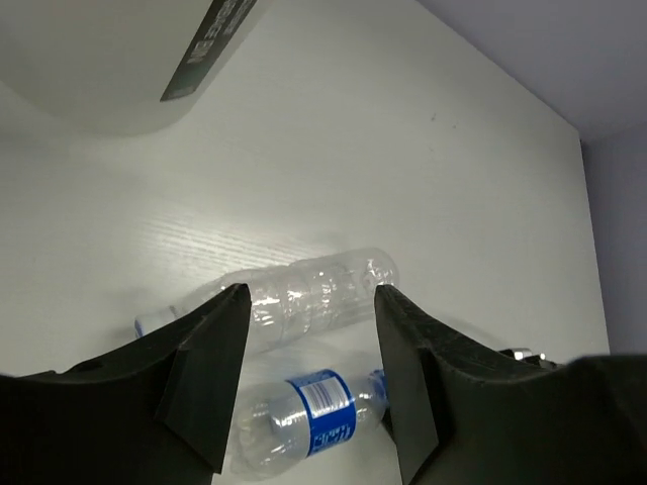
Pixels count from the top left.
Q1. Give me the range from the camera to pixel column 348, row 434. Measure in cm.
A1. Pixel column 348, row 434 sits about 29.1 centimetres away.

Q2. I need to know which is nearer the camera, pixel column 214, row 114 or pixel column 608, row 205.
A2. Pixel column 214, row 114, by the look of it.

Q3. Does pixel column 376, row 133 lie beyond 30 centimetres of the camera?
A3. yes

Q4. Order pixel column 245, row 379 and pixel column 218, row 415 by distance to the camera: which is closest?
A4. The closer one is pixel column 218, row 415.

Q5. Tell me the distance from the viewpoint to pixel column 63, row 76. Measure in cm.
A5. Approximately 22.3 centimetres.

